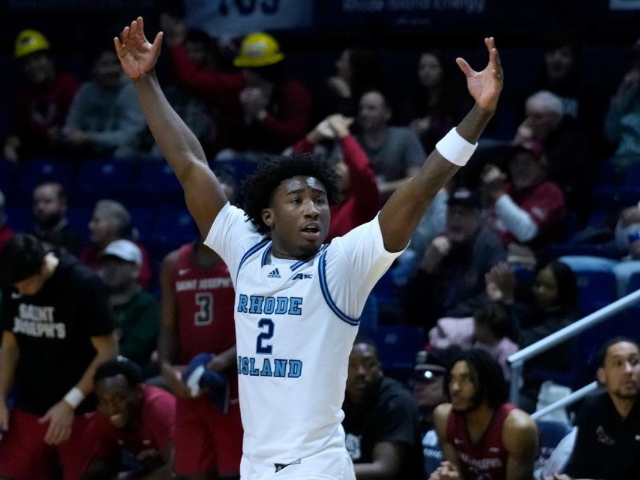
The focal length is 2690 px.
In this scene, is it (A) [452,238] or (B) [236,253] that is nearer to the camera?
(B) [236,253]

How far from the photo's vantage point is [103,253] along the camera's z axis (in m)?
17.2

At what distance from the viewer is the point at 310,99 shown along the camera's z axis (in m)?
20.0

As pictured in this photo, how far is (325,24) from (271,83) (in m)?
1.73

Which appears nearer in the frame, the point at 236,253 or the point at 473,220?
the point at 236,253

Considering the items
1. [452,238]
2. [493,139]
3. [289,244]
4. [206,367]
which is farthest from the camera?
[493,139]

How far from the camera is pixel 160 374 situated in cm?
1550

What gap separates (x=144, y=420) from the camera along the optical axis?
45.0ft

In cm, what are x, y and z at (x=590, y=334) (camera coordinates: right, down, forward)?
(151, 53, 1499)

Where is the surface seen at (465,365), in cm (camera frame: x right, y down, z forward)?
(67, 58, 1232)

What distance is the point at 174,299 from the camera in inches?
506

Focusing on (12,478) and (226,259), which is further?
(12,478)

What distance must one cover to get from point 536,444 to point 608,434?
0.37 metres

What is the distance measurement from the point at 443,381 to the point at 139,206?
7.93m

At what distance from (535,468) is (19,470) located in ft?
9.01

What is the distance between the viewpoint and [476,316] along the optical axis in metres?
14.1

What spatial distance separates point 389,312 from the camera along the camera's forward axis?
16705 millimetres

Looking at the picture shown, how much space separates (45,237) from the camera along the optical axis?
1813 cm

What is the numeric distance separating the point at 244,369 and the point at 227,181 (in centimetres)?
434

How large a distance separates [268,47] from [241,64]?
28cm

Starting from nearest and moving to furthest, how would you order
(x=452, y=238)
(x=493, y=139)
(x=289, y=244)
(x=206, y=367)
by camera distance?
(x=289, y=244)
(x=206, y=367)
(x=452, y=238)
(x=493, y=139)

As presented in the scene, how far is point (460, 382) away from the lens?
12.3 metres

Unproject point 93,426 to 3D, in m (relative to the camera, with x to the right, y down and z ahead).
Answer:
(-1.16, 0.96, 13.80)
